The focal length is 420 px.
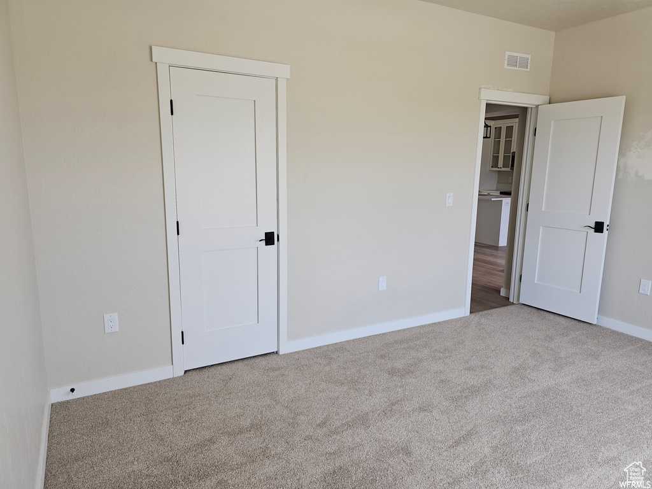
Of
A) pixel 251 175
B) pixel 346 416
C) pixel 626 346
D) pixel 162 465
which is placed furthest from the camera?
pixel 626 346

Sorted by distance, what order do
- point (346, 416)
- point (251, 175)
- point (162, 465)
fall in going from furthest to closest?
point (251, 175)
point (346, 416)
point (162, 465)

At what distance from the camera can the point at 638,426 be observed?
242 cm

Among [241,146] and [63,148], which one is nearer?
[63,148]

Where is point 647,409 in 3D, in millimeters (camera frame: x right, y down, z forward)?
(1969, 1009, 2604)

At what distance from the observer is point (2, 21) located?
6.52ft

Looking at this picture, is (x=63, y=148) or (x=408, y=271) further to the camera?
(x=408, y=271)

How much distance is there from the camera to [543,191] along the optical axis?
419cm

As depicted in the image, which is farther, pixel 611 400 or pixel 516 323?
pixel 516 323

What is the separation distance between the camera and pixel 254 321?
3.21 metres

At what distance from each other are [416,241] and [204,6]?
7.98 feet

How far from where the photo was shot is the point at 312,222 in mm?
3277

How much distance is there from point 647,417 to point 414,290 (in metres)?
1.86

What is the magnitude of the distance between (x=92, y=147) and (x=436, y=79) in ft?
8.82

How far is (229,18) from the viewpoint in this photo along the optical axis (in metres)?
2.75

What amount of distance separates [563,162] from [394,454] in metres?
3.21

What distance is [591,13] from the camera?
11.8 feet

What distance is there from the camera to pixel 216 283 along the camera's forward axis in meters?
3.02

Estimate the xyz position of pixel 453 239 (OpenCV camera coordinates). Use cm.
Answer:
(120, -5, 400)

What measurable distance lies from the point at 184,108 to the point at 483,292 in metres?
3.84

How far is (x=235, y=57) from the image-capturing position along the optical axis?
279cm

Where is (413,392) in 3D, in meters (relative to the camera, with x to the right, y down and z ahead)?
(0.57, 0.96, 2.77)

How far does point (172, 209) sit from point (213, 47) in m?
1.07
